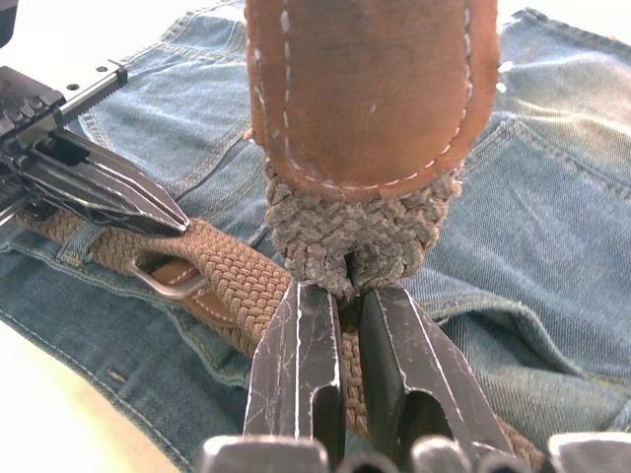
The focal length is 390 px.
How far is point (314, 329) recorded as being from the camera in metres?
0.067

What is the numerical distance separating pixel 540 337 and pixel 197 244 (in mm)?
145

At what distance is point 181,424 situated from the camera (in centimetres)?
14.0

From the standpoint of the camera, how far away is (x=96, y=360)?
161mm

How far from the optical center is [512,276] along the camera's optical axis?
192 mm

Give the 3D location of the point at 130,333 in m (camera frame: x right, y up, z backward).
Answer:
(-0.079, -0.042, -0.163)

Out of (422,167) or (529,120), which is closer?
(422,167)

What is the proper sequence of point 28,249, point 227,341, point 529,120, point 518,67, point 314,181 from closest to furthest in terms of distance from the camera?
point 314,181 → point 227,341 → point 28,249 → point 529,120 → point 518,67

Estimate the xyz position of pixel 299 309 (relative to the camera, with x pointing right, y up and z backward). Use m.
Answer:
(-0.003, -0.014, -0.071)

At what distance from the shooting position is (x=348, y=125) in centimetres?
5.9

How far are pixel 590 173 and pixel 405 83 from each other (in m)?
0.245

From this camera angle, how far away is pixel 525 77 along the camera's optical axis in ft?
1.037

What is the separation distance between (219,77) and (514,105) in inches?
9.36

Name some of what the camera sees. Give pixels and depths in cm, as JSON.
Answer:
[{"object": "silver buckle", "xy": [170, 284], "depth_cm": 16.1}]

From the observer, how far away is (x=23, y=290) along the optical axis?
0.590 ft

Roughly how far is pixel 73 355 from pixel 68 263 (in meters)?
0.042

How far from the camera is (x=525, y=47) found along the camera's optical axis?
364 millimetres

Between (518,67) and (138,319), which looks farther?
(518,67)
